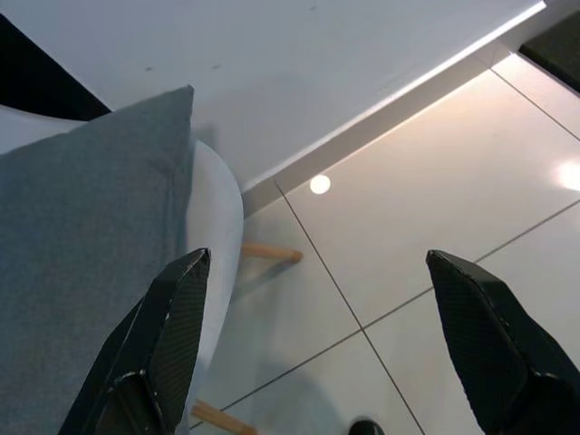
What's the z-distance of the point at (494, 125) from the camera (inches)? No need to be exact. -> Approximately 35 in.
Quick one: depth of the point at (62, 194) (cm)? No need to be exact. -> Looks like 38 cm.
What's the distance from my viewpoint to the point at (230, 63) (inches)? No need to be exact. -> About 24 in.
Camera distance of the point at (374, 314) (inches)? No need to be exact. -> 31 in or so.
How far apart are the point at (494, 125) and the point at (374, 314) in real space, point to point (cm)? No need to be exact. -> Around 55 cm, point to point.
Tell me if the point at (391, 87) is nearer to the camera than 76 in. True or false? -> True.
